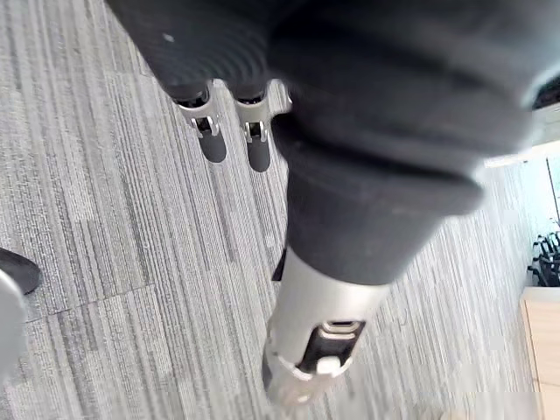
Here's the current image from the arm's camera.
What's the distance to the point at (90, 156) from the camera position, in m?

0.528 metres, roughly.

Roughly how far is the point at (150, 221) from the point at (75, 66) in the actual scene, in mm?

338 millimetres or so.

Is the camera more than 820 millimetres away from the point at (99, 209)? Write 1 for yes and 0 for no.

0

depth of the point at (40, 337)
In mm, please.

That's 446 millimetres.

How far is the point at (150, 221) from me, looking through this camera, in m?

I'd say 0.583 metres.

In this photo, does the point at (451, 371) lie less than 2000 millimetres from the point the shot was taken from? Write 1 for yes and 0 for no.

1

